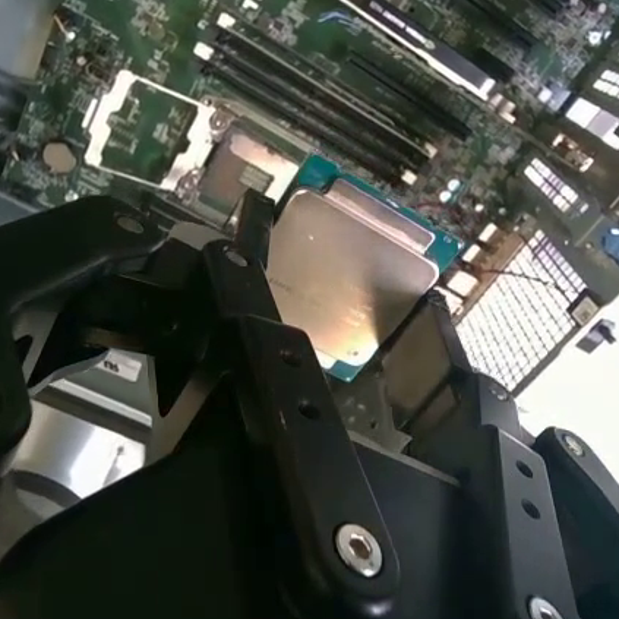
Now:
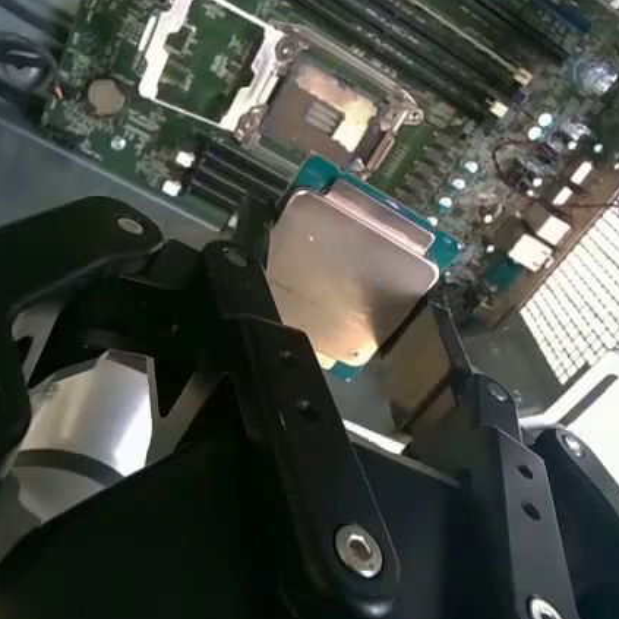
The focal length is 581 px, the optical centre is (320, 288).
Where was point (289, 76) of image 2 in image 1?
[223, 143]
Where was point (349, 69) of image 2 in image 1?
[276, 138]
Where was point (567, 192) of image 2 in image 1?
[475, 249]
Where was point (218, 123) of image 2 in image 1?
[159, 184]
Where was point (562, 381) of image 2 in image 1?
hidden
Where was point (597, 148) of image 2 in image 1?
[501, 211]
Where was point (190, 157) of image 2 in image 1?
hidden
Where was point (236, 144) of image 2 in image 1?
[178, 200]
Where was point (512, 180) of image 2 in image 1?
hidden
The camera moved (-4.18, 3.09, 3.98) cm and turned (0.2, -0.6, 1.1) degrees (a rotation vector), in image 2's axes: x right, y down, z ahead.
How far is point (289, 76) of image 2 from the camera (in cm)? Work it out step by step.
Same point in image 1: (223, 143)
Lens distortion: small
Corrected for the turn = (223, 143) rotated by (-0.2, 0.6, -1.1) degrees = (227, 147)
Parallax in y = 147 − 76 = 71 px
Pixels from centre = 147 − 288 = -141 px
Depth = (focal length × move down − pixels from centre × move ahead) / parallax = (581 × 3.09 − (-141) × 3.98) / 71 = (1795.29 − (-561.18)) / 71 = 2356.47 / 71 = 33.2 cm
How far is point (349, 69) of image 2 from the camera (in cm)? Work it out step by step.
Same point in image 1: (276, 138)
Lens distortion: small
Corrected for the turn = (276, 138) rotated by (-0.2, 0.6, -1.1) degrees = (279, 141)
Parallax in y = 141 − 69 = 72 px
Pixels from centre = 141 − 288 = -147 px
Depth = (focal length × move down − pixels from centre × move ahead) / parallax = (581 × 3.09 − (-147) × 3.98) / 72 = (1795.29 − (-585.06)) / 72 = 2380.35 / 72 = 33.1 cm
